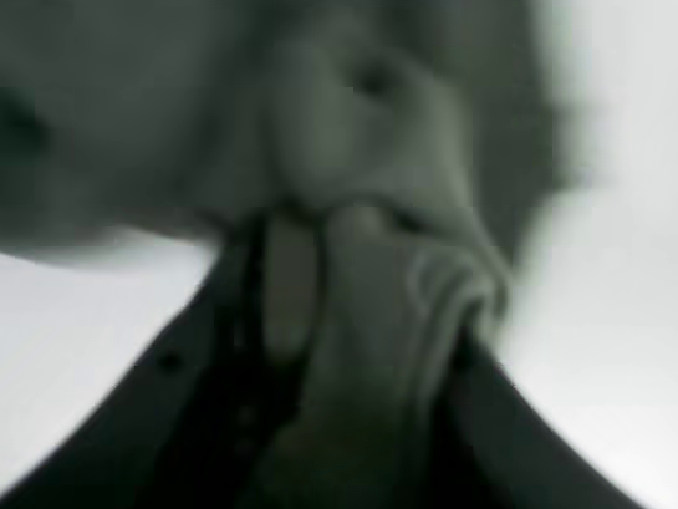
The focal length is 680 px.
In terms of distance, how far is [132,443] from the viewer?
70 mm

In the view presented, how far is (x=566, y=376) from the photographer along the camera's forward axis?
9.42 inches

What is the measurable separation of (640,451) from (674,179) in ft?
0.316

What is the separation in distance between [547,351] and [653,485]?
0.059 m

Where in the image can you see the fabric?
(18, 59)

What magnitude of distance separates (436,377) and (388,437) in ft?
0.033

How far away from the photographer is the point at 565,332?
0.241 meters

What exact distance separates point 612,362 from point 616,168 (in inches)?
2.70

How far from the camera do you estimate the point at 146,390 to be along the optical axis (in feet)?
0.262

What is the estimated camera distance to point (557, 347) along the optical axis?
0.788 ft

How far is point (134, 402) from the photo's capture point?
7.7 centimetres

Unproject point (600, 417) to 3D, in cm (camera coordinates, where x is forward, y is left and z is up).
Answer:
(23.8, -9.1, -5.7)

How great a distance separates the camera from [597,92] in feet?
0.820

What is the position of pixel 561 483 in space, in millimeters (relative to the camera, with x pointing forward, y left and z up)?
(67, -22, -23)

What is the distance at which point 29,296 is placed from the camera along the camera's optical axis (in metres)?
0.222
